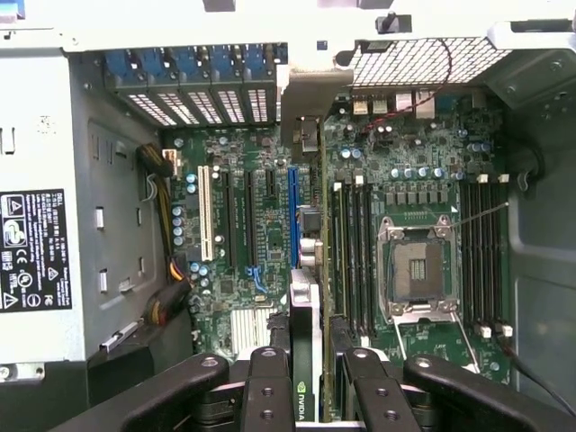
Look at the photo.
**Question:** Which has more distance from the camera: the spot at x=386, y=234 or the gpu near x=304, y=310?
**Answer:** spot at x=386, y=234

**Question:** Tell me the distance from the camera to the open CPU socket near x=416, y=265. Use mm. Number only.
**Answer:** 336

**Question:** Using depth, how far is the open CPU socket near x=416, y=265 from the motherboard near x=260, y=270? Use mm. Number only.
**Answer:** 148

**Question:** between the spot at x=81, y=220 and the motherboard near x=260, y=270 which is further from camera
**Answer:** motherboard near x=260, y=270

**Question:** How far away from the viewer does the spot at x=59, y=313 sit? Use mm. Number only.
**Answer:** 187

